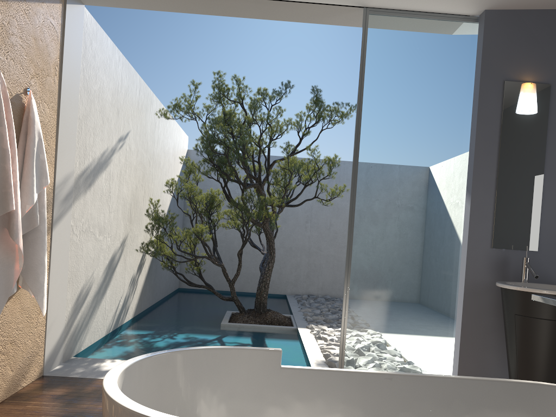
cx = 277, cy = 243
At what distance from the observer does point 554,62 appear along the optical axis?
3.65 m

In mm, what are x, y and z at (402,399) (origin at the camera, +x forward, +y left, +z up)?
(2076, -539, -674)

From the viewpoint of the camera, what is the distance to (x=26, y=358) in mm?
3414

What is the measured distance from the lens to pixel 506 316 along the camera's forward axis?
3275 millimetres

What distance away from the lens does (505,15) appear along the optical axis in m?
3.63

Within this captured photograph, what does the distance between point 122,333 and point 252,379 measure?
3.86 metres

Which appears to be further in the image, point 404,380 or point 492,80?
point 492,80

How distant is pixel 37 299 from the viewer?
3.18 metres

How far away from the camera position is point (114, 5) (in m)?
3.95

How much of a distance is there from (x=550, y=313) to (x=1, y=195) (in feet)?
11.1

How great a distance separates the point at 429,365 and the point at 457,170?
1.54 metres

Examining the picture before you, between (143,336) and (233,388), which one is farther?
(143,336)

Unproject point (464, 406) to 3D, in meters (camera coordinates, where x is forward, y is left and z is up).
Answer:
(2.08, -0.81, -0.71)

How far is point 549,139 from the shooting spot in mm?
3659

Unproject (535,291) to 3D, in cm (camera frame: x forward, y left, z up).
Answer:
(303, -162, -30)

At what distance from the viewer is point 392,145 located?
12.3 ft

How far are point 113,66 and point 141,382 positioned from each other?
399 centimetres

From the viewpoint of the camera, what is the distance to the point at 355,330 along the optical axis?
377cm

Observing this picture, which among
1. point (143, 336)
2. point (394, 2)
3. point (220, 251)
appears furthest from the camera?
point (220, 251)

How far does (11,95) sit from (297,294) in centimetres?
722

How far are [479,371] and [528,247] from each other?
3.34 ft

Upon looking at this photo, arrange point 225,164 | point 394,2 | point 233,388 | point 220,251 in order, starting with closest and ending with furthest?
point 233,388 → point 394,2 → point 225,164 → point 220,251

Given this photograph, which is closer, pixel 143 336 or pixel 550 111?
pixel 550 111
